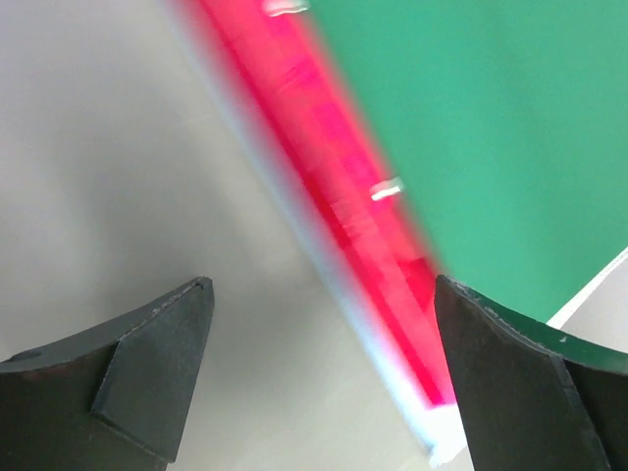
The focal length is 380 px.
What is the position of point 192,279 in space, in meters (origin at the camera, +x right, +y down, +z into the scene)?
(-0.047, 0.016, 0.143)

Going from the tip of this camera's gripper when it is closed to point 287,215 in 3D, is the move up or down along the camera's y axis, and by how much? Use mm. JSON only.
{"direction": "up", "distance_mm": 28}

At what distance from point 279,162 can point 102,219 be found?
71mm

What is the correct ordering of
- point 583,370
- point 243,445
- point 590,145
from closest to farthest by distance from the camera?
point 583,370 < point 243,445 < point 590,145

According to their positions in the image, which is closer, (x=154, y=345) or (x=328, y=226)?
(x=154, y=345)

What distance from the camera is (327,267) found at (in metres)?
0.172

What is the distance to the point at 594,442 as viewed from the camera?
0.062m

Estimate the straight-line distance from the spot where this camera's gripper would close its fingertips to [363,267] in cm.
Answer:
3.3

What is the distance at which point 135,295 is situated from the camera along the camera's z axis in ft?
0.451

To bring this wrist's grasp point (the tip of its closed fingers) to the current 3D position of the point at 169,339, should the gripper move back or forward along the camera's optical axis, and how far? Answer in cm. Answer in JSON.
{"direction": "back", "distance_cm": 4.0}

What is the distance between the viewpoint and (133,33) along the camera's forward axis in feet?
0.455

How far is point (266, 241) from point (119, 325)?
7.3 centimetres

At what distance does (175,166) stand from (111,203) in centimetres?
2.6

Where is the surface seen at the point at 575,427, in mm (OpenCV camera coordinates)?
(44, 33, 65)

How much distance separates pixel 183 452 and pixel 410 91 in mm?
182

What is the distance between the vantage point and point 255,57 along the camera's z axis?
0.155 metres

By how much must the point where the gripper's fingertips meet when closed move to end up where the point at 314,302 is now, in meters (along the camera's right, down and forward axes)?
(-0.003, 0.010, 0.020)

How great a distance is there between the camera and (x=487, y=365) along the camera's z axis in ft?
0.328

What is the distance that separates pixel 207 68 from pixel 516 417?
0.153 m

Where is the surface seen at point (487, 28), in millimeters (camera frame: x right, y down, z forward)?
(88, -109, 199)

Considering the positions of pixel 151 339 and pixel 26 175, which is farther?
pixel 26 175

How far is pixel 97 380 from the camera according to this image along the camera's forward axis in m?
0.075

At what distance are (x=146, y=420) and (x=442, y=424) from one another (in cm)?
15.9

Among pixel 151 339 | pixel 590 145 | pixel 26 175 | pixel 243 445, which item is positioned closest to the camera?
pixel 151 339

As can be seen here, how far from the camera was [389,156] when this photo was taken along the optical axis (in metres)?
0.178

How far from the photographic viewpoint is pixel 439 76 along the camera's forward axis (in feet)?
0.614
